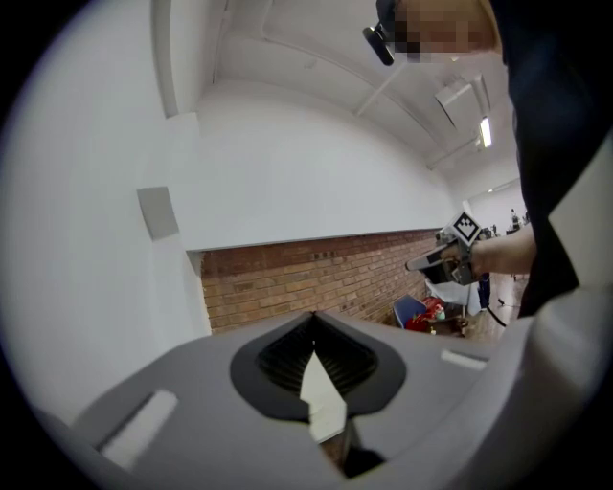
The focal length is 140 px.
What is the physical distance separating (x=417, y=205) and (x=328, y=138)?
4.506 feet

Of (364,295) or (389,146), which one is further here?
(389,146)

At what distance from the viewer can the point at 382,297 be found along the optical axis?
116.1 cm

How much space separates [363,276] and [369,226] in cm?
40.9

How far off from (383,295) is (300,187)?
3.766 ft

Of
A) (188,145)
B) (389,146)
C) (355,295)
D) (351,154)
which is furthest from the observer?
(389,146)

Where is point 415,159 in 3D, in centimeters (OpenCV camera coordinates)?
(193.8, -149.4, 204.4)

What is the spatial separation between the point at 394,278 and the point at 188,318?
5.201ft

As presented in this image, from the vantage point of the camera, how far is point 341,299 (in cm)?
99.8

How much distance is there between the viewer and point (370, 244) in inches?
48.37

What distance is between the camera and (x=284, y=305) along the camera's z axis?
0.833 m

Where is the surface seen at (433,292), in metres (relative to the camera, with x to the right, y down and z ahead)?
(1.516, 0.620, 1.366)

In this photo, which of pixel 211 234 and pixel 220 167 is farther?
pixel 220 167

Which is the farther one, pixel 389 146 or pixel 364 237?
pixel 389 146

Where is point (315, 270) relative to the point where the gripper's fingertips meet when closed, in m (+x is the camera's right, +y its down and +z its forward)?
(0.042, 0.145, 0.860)

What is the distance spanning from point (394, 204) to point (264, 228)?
1264mm

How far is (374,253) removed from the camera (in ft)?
4.047

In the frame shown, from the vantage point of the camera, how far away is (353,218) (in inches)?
39.83

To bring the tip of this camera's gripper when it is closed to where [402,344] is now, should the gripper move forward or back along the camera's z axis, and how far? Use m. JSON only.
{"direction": "back", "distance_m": 0.055}

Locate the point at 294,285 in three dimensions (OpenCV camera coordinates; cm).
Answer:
(-8.8, 28.1, 88.7)

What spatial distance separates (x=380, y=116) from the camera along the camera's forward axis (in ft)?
5.139

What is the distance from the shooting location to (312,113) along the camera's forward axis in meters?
1.138

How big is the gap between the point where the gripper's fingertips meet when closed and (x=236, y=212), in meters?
0.719

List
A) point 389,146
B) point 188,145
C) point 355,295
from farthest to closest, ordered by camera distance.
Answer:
point 389,146 → point 355,295 → point 188,145

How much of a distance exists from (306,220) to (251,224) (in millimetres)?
319

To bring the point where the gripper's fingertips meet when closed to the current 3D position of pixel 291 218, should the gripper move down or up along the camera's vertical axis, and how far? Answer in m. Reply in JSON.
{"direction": "up", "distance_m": 0.184}

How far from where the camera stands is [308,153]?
97.8 cm
